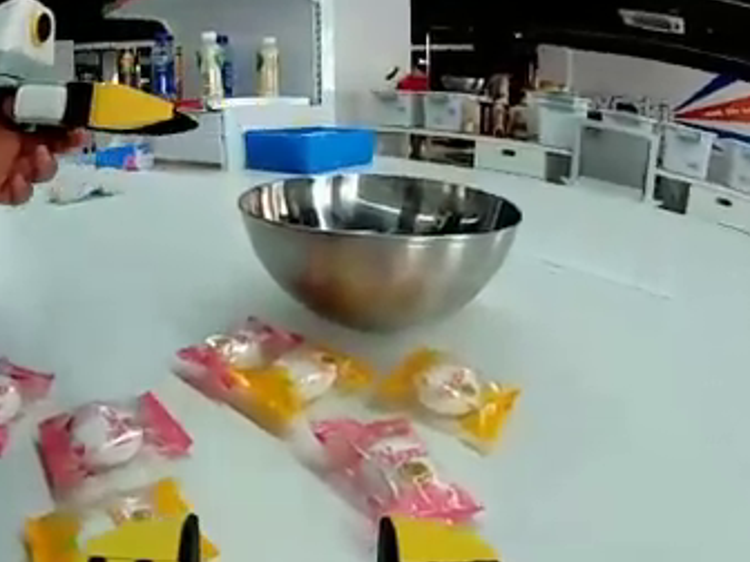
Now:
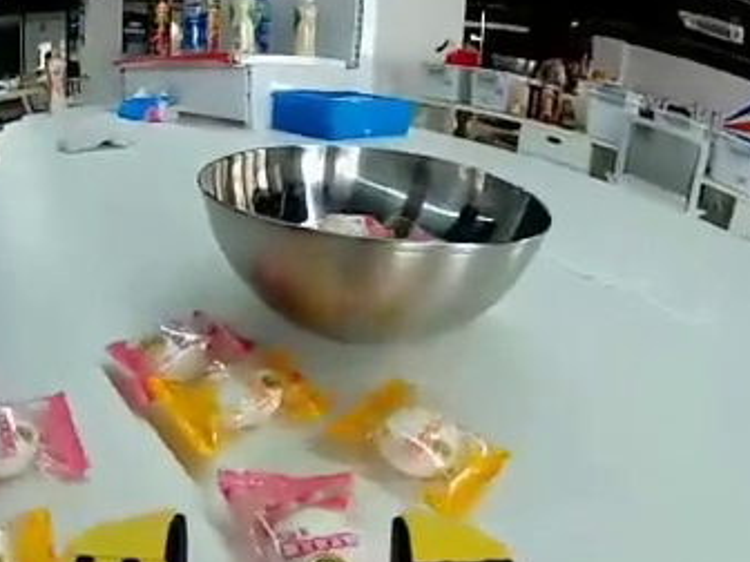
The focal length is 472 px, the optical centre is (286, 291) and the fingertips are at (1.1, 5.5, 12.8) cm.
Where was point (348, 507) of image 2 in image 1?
[411, 435]
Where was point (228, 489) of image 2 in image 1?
[321, 433]
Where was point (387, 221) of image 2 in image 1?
[388, 232]
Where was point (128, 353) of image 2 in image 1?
[198, 354]
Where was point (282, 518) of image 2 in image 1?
[368, 445]
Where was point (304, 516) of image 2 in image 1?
[383, 443]
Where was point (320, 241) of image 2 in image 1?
[349, 241]
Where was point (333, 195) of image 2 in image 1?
[340, 216]
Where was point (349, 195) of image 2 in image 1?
[352, 215]
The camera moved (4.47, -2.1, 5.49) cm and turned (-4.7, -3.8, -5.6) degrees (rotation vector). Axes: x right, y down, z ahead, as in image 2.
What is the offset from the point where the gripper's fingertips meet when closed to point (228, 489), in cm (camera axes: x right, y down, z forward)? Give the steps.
Same point in image 1: (321, 433)
Lens distortion: small
With the camera's turn undone = (321, 433) rotated by (4.7, 3.8, 5.6) degrees = (340, 397)
Disparity in x = 340 - 228 = 112 px
Pixels from centre = 340 - 286 = 54 px
Depth = (focal length · move right - pixels from centre · move ahead) / disparity = (472 · 4.47 - 54 · 5.49) / 112 = (2109.84 - 296.46) / 112 = 1813.38 / 112 = 16.2 cm
Right of the camera ≈ -2.1 cm
Down from the camera ≈ 7.3 cm
Offset = (right, down, depth) - fingertips = (-2.1, 7.3, 16.2) - (1.1, 5.5, 12.8) = (-3.2, 1.8, 3.4) cm
Between the fingers? no
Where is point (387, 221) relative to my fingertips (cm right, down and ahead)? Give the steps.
Same point in image 1: (388, 232)
Lens distortion: small
With the camera's turn undone = (388, 232) rotated by (4.7, 3.8, 5.6) degrees = (430, 203)
Disparity in x = 430 - 387 = 43 px
Pixels from centre = 430 - 286 = 144 px
Depth = (focal length · move right - pixels from centre · move ahead) / disparity = (472 · 4.47 - 144 · 5.49) / 43 = (2109.84 - 790.56) / 43 = 1319.28 / 43 = 30.7 cm
Right of the camera ≈ 6.7 cm
Down from the camera ≈ -4.7 cm
Offset = (right, down, depth) - fingertips = (6.7, -4.7, 30.7) - (1.1, 5.5, 12.8) = (5.6, -10.2, 17.9) cm
Between the fingers? no
